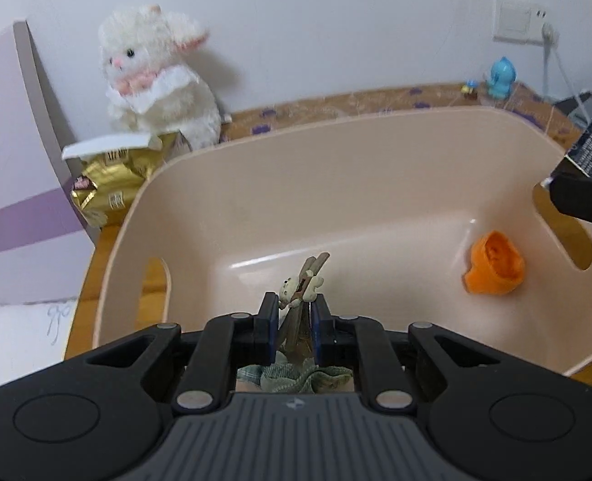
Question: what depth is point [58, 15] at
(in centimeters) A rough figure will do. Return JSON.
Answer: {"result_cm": 34}

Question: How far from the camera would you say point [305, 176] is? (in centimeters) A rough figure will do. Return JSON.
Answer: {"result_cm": 26}

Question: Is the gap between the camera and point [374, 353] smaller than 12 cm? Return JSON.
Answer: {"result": true}

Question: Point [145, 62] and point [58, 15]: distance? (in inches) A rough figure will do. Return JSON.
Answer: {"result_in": 9}

